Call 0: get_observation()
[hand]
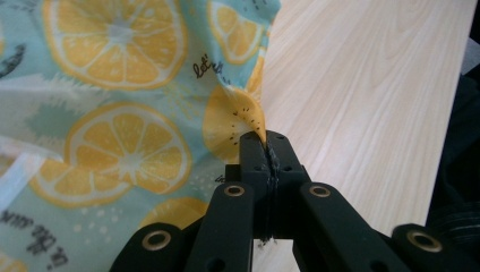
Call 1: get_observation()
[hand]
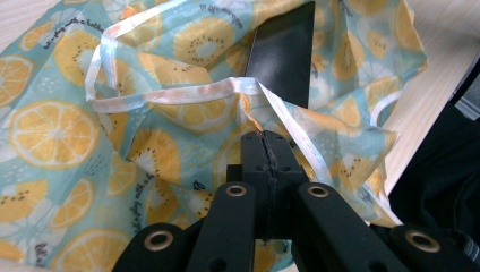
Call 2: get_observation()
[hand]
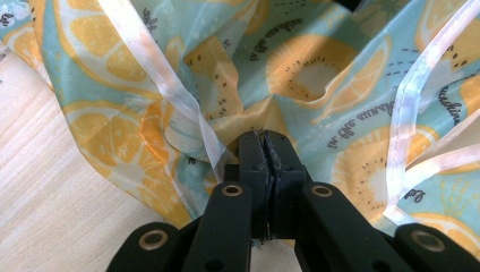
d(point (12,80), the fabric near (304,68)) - 14.2cm
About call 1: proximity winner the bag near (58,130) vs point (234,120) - point (234,120)
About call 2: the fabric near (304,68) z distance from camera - 10.0cm
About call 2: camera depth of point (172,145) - 9.3cm
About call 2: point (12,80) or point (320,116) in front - point (320,116)
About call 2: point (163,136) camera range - 9.3cm
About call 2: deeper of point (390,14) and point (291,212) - point (390,14)
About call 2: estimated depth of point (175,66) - 8.8cm
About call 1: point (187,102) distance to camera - 12.4cm
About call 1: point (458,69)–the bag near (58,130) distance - 43.5cm
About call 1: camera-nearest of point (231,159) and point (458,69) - point (231,159)
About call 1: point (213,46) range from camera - 19.0cm
